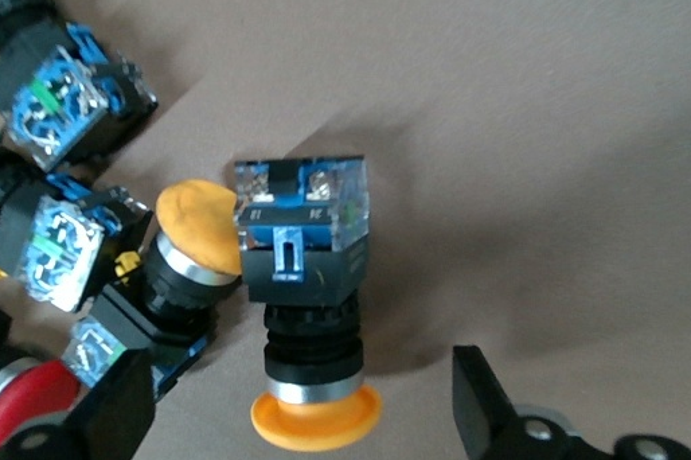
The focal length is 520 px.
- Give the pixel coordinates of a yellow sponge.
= not in the image
- is there a yellow button here
Reply YES or NO.
= YES
